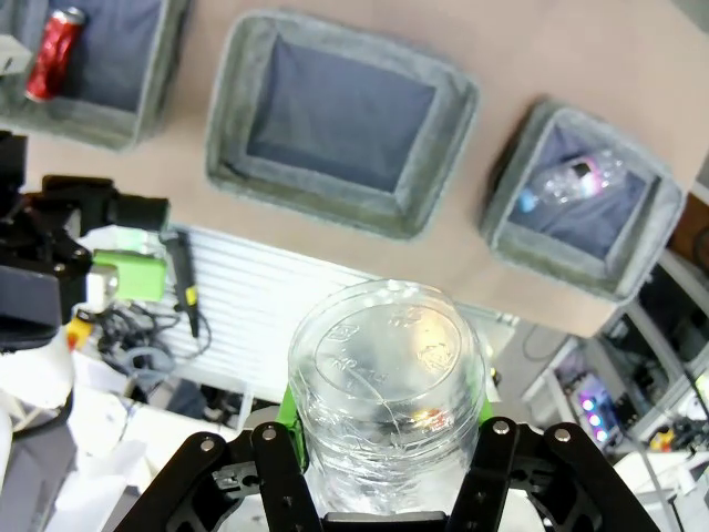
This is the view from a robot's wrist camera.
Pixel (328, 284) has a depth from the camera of 0.807 m.
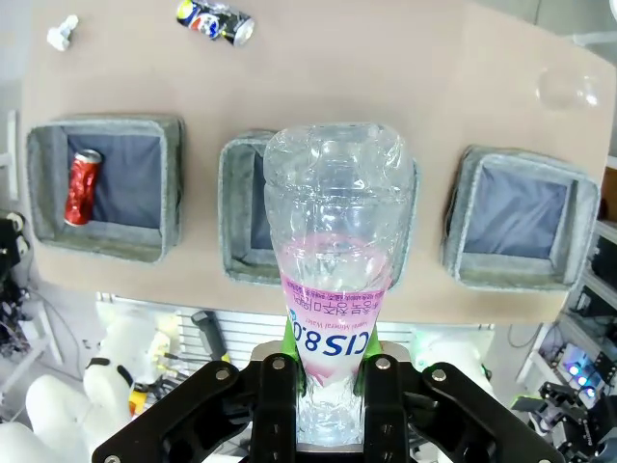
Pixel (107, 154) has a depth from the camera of 0.527 m.
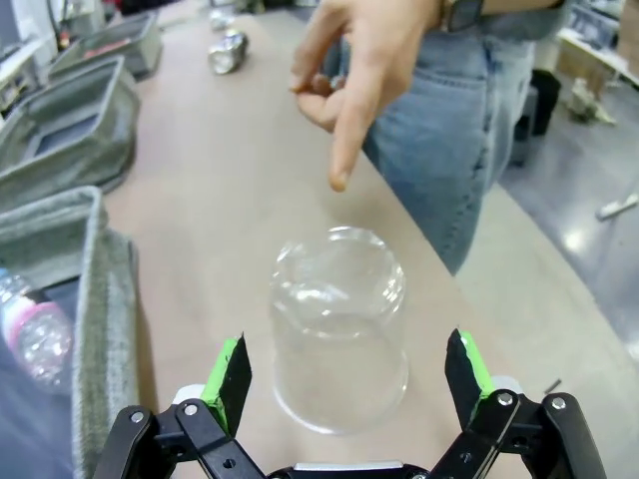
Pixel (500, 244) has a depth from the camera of 1.295 m.
